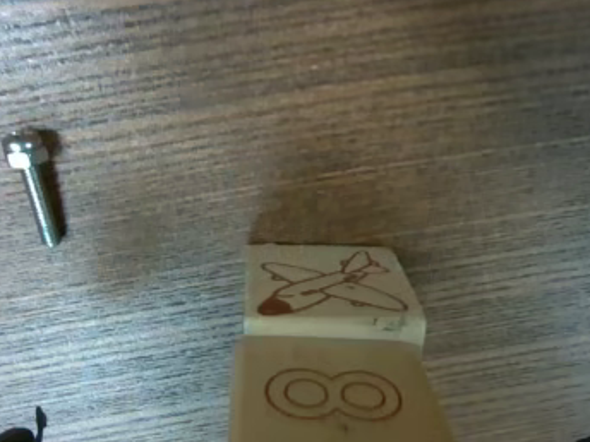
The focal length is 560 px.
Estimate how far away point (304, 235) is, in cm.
11.6
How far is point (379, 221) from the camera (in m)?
0.116
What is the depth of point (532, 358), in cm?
13.5
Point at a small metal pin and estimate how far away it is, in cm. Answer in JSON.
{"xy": [26, 149], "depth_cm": 9.8}
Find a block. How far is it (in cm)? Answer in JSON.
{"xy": [326, 292], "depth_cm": 9.8}
